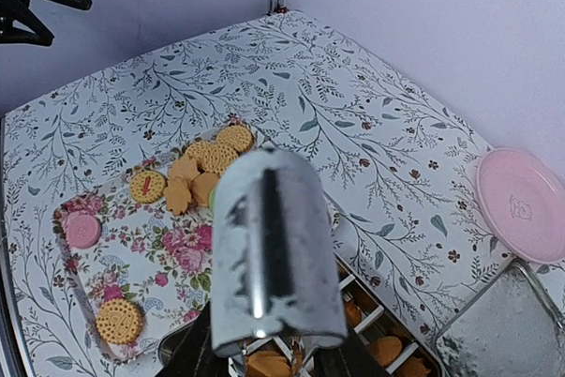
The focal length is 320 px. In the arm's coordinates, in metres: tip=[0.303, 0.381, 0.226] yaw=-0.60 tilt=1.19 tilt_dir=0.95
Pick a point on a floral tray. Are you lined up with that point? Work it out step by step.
Floral tray: at (149, 259)
Spot straight below the gripper: (270, 313)
Error right in the picture ~ -0.122 m
Error up in the picture ~ 0.106 m
Picture right, in the arm's axes = (cos(yaw), sin(yaw)) = (cos(-0.60), sin(-0.60)) = (0.825, -0.565)
Picture up, in the arm's axes = (-sin(yaw), cos(yaw)) = (0.565, 0.825)
Move = error right * picture right + error up * picture up = -0.122 * (0.825, -0.565) + 0.106 * (0.565, 0.825) = (-0.041, 0.156) m
Goal = tip + move = (0.303, 0.381) + (-0.041, 0.156) = (0.262, 0.537) m
Length of the move = sqrt((-0.041)**2 + 0.156**2) = 0.161 m
Lined up (within 0.02 m)? 0.161 >= 0.02, so no
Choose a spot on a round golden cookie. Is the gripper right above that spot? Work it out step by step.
Round golden cookie: at (237, 137)
Spot straight below the gripper: (270, 313)
Error right in the picture ~ -0.032 m
Error up in the picture ~ 0.276 m
Picture right, in the arm's axes = (cos(yaw), sin(yaw)) = (cos(-0.60), sin(-0.60)) = (0.825, -0.565)
Picture up, in the arm's axes = (-sin(yaw), cos(yaw)) = (0.565, 0.825)
Move = error right * picture right + error up * picture up = -0.032 * (0.825, -0.565) + 0.276 * (0.565, 0.825) = (0.130, 0.246) m
Goal = tip + move = (0.303, 0.381) + (0.130, 0.246) = (0.433, 0.627) m
Length of the move = sqrt(0.130**2 + 0.246**2) = 0.278 m
Lined up (within 0.02 m)? 0.278 >= 0.02, so no
